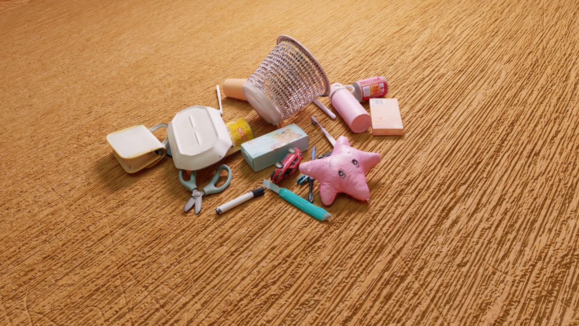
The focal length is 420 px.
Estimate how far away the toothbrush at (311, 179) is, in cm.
104.3
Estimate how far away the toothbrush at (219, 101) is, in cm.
137.1
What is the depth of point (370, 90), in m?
1.261
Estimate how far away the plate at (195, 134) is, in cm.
112.7
